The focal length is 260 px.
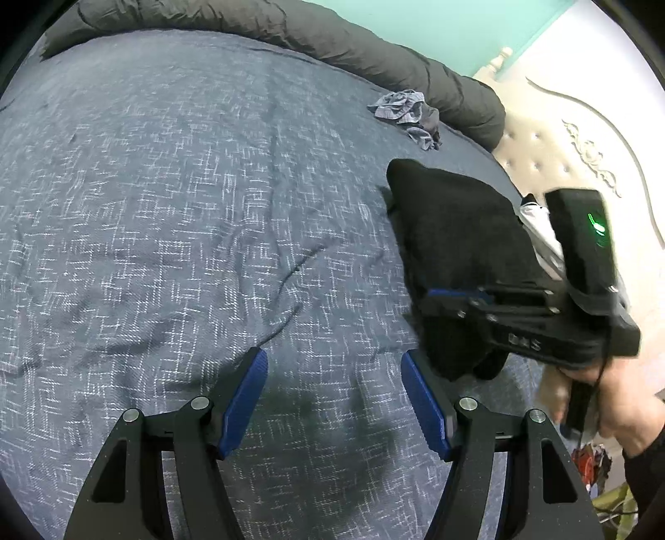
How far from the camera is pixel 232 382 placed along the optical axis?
3.36 inches

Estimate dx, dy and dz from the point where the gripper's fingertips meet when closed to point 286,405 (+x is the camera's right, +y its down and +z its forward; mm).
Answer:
(-28, 39, 14)

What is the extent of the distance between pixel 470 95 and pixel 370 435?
1018 mm

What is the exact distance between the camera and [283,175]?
22.4cm

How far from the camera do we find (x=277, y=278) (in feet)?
0.586

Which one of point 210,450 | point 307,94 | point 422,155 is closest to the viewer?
point 210,450

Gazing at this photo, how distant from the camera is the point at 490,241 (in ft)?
0.810

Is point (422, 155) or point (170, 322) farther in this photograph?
point (422, 155)

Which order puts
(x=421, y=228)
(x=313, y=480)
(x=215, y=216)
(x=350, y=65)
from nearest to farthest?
(x=313, y=480) → (x=215, y=216) → (x=421, y=228) → (x=350, y=65)

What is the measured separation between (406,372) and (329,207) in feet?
0.561

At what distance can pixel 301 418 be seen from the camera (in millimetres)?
144

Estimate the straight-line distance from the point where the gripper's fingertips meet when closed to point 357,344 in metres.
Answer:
0.062

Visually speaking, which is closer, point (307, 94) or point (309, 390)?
point (309, 390)

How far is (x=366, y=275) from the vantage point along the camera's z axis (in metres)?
0.222

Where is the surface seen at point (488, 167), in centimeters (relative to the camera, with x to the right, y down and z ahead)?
(52.6, -39.4, 70.0)

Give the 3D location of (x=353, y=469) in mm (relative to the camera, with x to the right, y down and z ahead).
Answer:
(13, 120, 137)

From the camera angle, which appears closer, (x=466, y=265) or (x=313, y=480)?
(x=313, y=480)

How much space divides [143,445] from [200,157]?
0.712ft

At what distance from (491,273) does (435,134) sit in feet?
1.450

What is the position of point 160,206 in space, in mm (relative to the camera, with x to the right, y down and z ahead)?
(-124, -56, 151)

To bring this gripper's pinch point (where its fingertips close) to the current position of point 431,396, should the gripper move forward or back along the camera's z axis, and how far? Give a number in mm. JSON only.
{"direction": "back", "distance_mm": 49}

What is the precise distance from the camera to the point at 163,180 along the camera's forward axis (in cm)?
16.0

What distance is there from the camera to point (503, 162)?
2.703 ft

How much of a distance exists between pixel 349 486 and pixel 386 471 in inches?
1.18

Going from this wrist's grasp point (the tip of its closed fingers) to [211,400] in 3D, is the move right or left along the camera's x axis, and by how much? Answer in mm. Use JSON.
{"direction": "left", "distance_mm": 41}

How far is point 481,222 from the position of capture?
0.826 ft

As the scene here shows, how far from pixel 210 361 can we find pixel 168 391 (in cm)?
3.2
